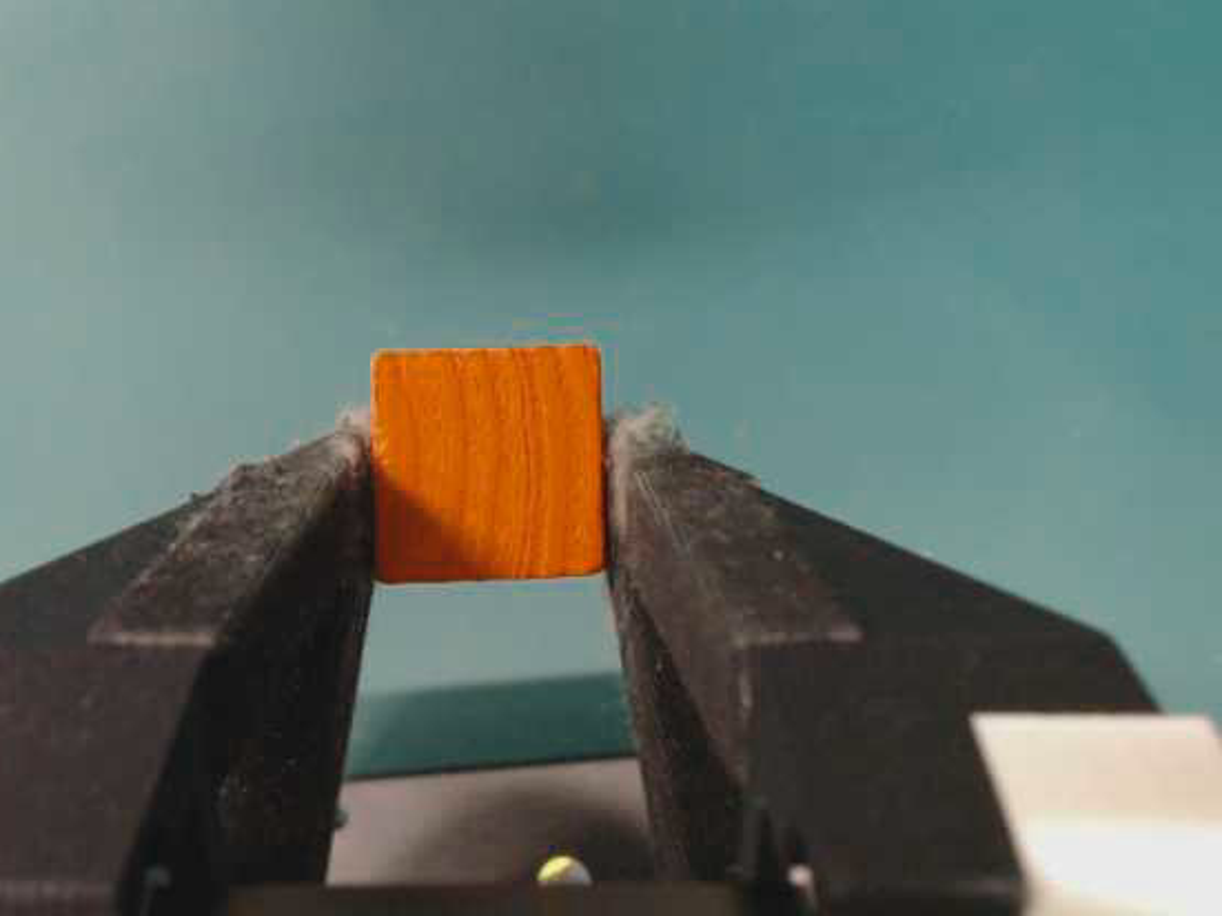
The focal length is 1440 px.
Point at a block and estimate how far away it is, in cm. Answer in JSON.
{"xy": [486, 462], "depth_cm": 14.9}
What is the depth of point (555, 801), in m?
0.28
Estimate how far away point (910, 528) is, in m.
0.31
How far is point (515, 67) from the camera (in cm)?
32.2
